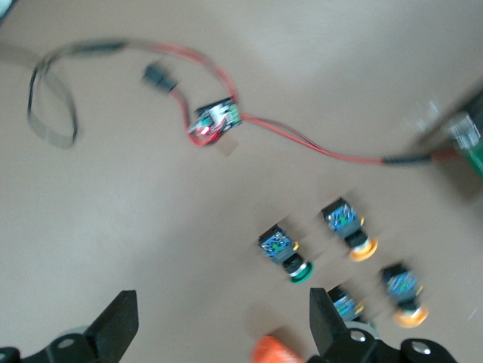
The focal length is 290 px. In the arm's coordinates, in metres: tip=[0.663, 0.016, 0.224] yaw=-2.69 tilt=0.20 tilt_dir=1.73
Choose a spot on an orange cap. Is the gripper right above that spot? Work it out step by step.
Orange cap: pixel (269, 351)
Where the gripper would land: (246, 183)
Gap right in the image ≈ 0.032 m
Gap up in the image ≈ -0.242 m
Image right, in the arm's axes = (cos(yaw), sin(yaw)) = (cos(-2.69), sin(-2.69)) = (-0.900, -0.436)
Image up, in the arm's axes = (-sin(yaw), cos(yaw)) = (0.436, -0.900)
Move = gap right · image right + gap up · image up = 0.032 · (-0.900, -0.436) + (-0.242) · (0.436, -0.900) = (-0.134, 0.204) m
Target = tip + move = (0.663, 0.016) + (-0.134, 0.204) = (0.529, 0.220) m
Length of the move = √((-0.134)² + 0.204²) = 0.244 m
Lined up (within 0.02 m)? 0.244 ≥ 0.02, so no
